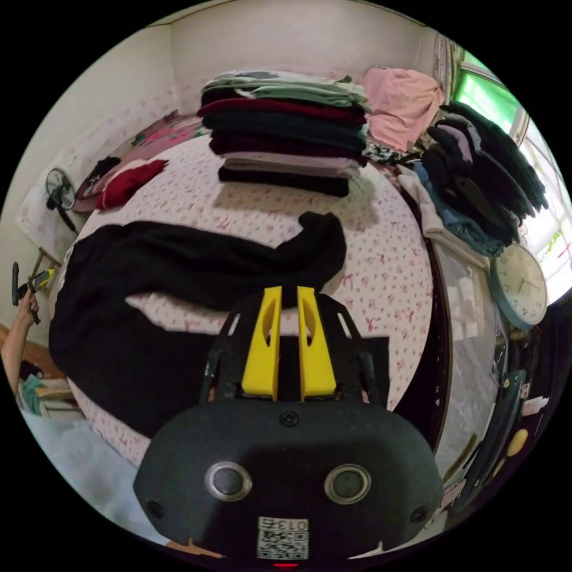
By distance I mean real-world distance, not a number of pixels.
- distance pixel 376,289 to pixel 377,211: 0.231 m.
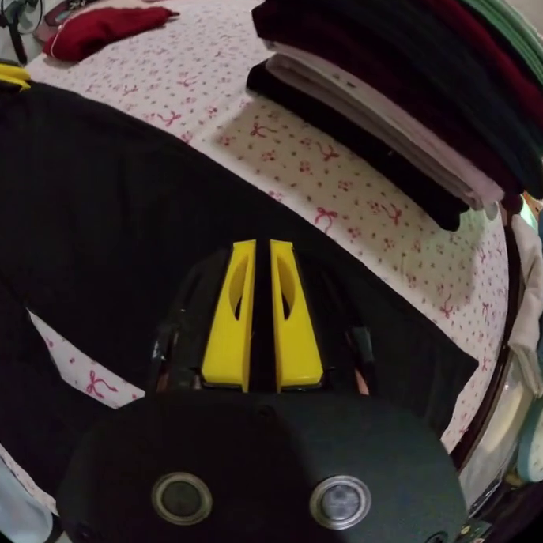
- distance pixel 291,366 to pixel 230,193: 0.174 m.
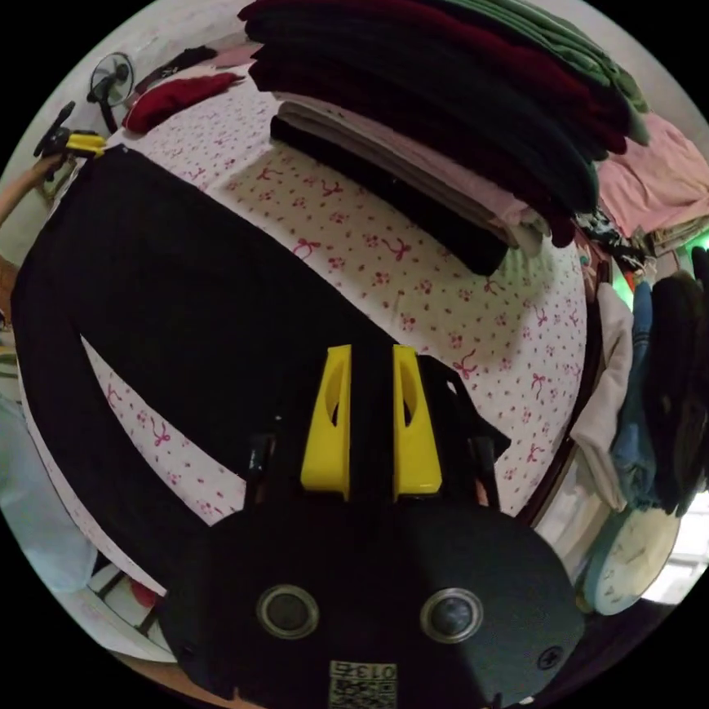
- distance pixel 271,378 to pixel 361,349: 0.081 m.
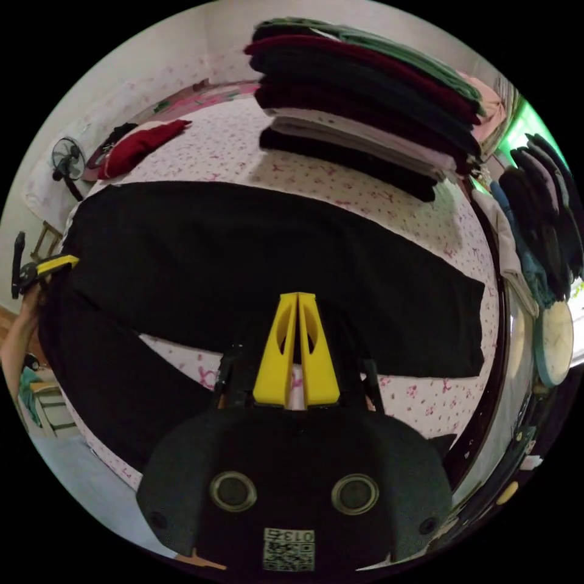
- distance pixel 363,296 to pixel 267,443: 0.170 m.
